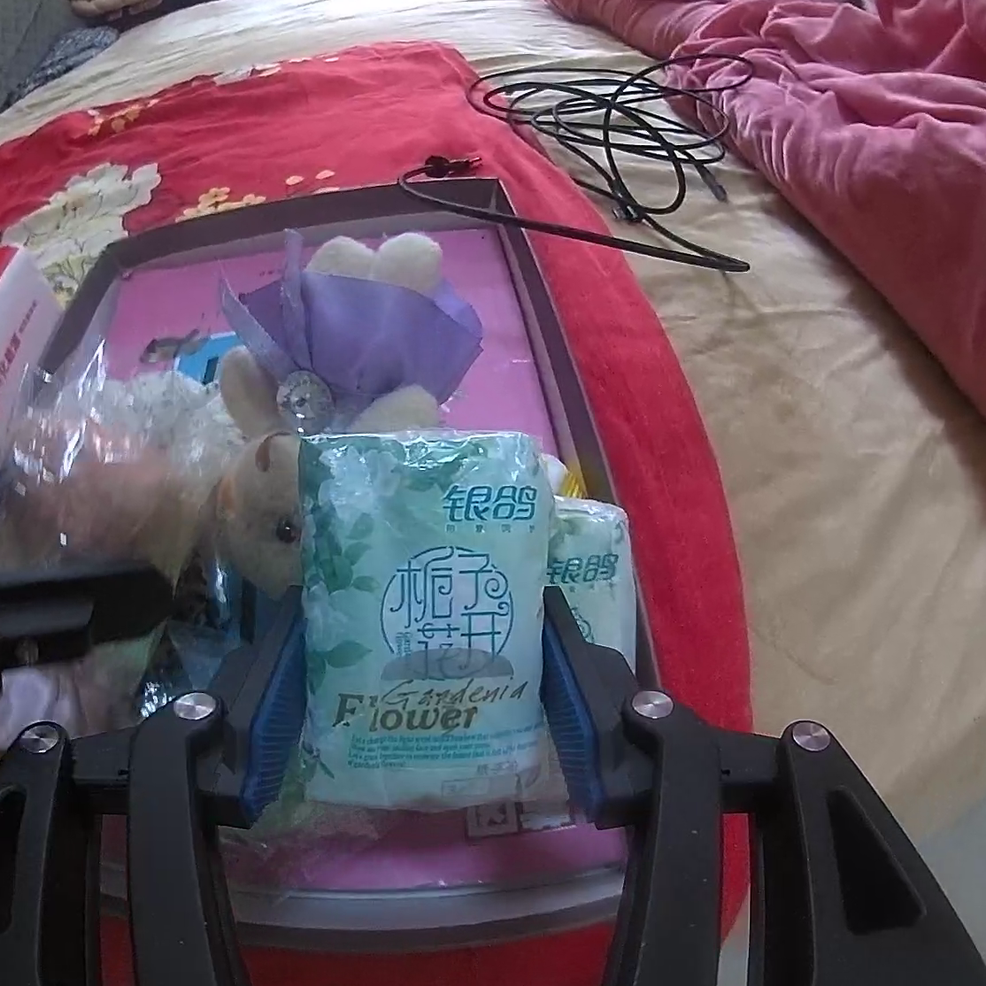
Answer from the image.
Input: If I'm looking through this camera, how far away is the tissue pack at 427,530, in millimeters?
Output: 101 millimeters
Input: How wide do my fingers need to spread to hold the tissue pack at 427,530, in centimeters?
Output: 4.5 centimeters
